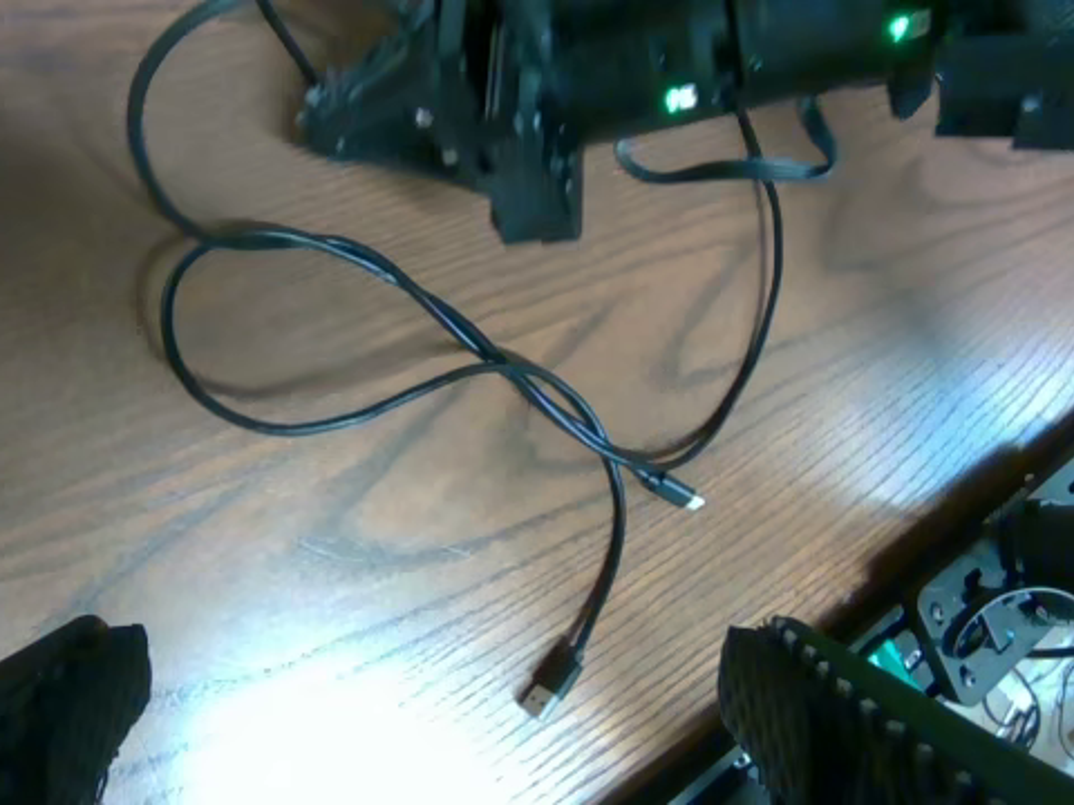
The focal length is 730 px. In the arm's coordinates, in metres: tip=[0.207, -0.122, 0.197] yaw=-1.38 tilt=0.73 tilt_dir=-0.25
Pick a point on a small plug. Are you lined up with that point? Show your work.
Small plug: at (556, 674)
Where the gripper would land, going straight down: (247, 578)
Gap right in the picture ≈ 0.136 m
Gap up in the picture ≈ -0.044 m
Picture right, in the arm's axes = (cos(yaw), sin(yaw)) = (cos(-1.38), sin(-1.38)) = (0.190, -0.982)
Picture up, in the arm's axes = (-sin(yaw), cos(yaw)) = (0.982, 0.190)
Move = gap right · picture right + gap up · picture up = 0.136 · (0.190, -0.982) + (-0.044) · (0.982, 0.190) = (-0.017, -0.142) m
Target = tip + move = (0.207, -0.122) + (-0.017, -0.142) = (0.190, -0.264) m
Distance to move = √((-0.017)² + (-0.142)²) = 0.143 m
Lined up (within 0.02 m)? 0.143 ≥ 0.02, so no
